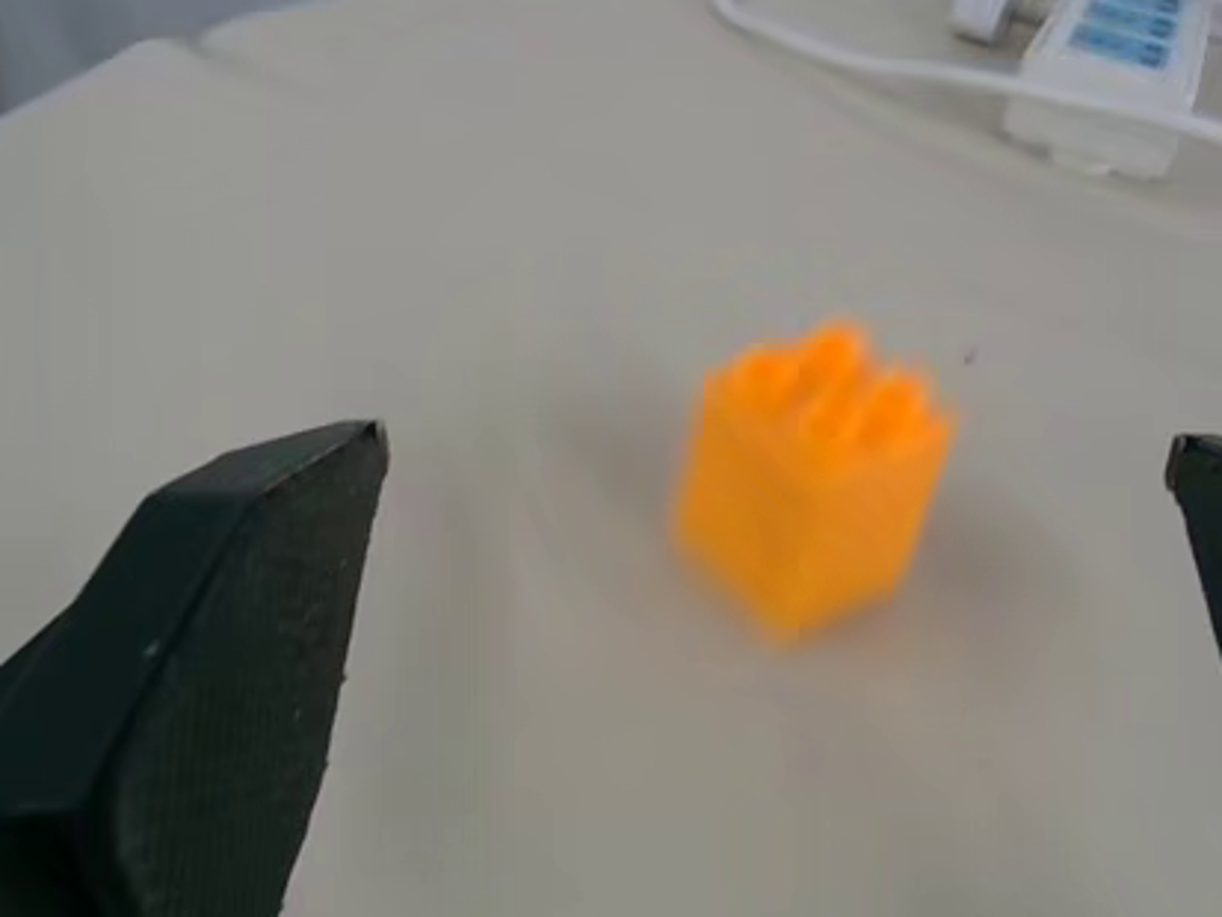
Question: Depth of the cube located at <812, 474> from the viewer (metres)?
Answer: About 0.203 metres from the camera.

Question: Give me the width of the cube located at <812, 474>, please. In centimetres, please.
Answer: Roughly 4.6 centimetres.

